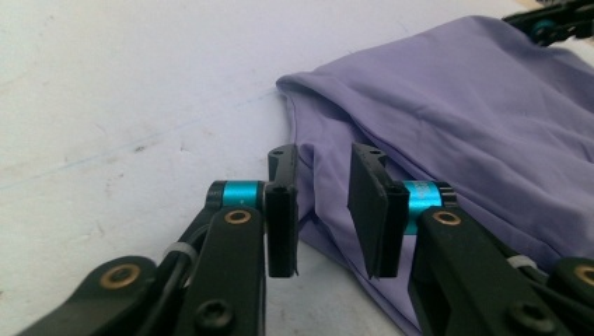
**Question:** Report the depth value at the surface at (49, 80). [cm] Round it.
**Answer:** Roughly 16cm.

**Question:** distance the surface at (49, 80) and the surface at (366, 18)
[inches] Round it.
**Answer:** Roughly 9in.

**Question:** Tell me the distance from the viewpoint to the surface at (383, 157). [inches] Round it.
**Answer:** Roughly 4in.

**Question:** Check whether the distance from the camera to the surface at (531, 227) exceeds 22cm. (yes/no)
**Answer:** No.

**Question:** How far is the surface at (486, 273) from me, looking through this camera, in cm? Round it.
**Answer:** Roughly 6cm.

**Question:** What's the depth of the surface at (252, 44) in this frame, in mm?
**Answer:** Roughly 205mm.

